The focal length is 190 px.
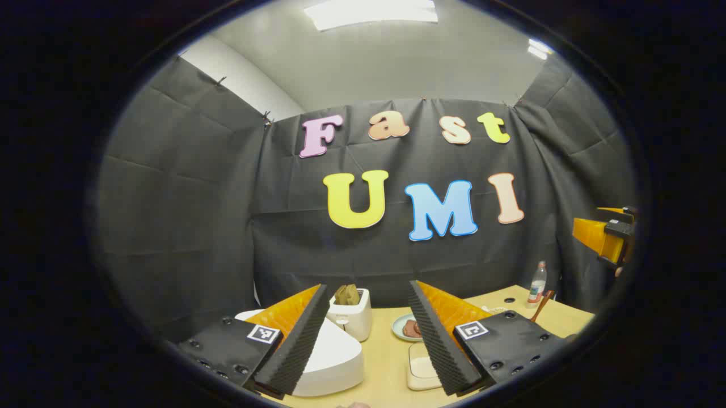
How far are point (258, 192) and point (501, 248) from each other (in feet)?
4.941

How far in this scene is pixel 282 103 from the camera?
2114 millimetres

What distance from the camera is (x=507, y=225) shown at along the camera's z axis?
2.328ft

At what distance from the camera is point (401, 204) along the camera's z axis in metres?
0.897

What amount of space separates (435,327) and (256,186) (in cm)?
132.2

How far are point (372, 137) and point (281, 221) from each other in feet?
2.579

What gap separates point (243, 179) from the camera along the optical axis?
1005 mm

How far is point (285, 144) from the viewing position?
1153 millimetres

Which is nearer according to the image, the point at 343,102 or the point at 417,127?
the point at 417,127

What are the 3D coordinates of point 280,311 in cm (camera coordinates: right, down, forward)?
(-5.4, 7.9, 9.1)

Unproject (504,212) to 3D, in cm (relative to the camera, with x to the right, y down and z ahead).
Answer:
(72.7, 3.6, 72.2)

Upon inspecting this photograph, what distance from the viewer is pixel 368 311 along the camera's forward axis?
61.8 cm

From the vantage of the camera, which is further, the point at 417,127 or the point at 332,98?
the point at 332,98

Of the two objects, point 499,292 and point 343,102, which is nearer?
point 499,292

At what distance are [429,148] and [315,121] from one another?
82.9 cm

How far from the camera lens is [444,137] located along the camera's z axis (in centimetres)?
90.4

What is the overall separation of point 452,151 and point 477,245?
1.910 feet

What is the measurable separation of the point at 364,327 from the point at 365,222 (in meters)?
0.560

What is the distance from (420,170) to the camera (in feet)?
2.979

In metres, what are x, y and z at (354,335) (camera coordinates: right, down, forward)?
(-0.029, 0.517, 0.488)

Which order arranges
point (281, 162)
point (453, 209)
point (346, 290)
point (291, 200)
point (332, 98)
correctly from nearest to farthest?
point (346, 290) < point (453, 209) < point (291, 200) < point (281, 162) < point (332, 98)

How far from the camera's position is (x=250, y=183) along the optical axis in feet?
3.506

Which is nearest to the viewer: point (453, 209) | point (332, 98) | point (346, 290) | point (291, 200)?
point (346, 290)
